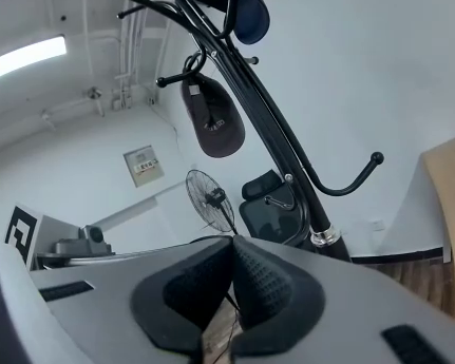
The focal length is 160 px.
**What's the camera-distance offset of the wall panel @ <146, 163> beyond point <253, 177>?**
It's 78cm deeper.

**please estimate depth for point <220, 15>**
Looks like 100cm.

**Depth-wise, point <367, 110> or point <346, 239>: which comes first?**
Point <367, 110>, I think.

**What's the z-distance of point <173, 153> from the camera?**
Roughly 262cm from the viewpoint.

**What's the depth of point <140, 135> in this frame?**
It's roughly 242cm from the lens.

**How far off is point <239, 56> from whoever took this picture?**
That's 23cm.

**I need the actual distance from point <140, 135> to the wall panel @ <146, 163>, not the on-screen one.**
About 51cm apart.

